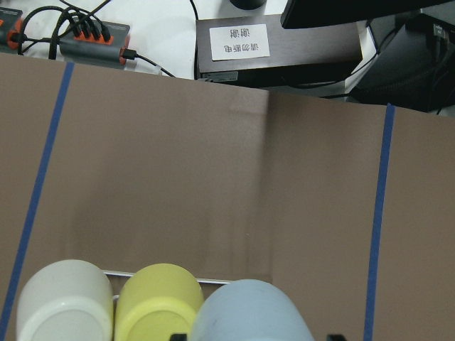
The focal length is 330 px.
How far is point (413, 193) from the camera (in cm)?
39.0
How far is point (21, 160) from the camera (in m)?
0.390
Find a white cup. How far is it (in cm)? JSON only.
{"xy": [65, 305], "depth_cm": 21.4}
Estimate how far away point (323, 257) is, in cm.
37.7
